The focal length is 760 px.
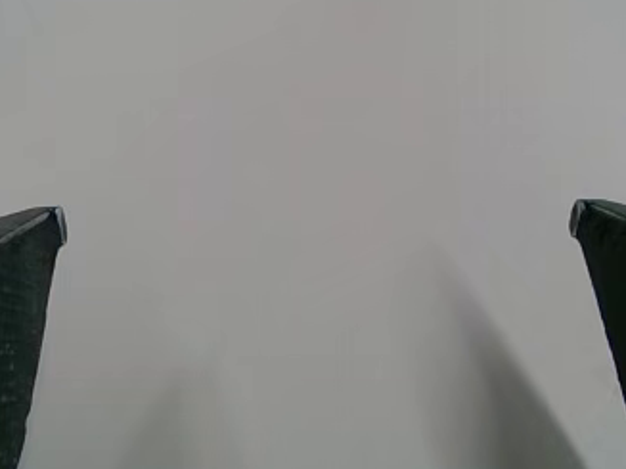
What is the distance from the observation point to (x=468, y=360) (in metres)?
0.127

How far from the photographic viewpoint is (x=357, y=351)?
0.128 meters

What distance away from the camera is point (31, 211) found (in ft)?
0.328

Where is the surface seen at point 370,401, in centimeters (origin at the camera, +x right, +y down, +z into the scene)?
(0.9, 2.6, 12.2)

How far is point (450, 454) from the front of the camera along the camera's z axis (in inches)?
4.52

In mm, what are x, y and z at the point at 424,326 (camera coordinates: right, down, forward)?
(19, 16, 132)

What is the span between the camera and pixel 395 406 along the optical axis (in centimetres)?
12.1

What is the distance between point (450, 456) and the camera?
115 mm

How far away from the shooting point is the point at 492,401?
0.121 metres

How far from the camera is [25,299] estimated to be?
89 mm

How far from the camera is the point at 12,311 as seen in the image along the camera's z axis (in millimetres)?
85

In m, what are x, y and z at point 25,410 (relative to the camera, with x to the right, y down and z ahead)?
(-0.033, 0.020, 0.087)
